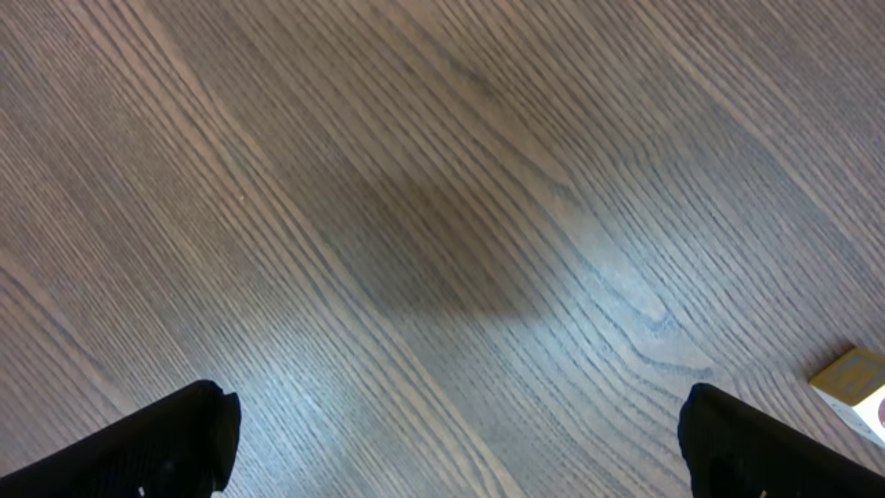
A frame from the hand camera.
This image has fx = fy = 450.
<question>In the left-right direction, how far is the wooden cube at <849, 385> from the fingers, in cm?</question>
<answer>right by 19.1 cm</answer>
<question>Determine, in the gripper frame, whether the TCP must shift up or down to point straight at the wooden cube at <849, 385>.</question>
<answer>down</answer>
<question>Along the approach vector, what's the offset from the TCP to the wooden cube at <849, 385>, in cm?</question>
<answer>roughly 9.0 cm</answer>
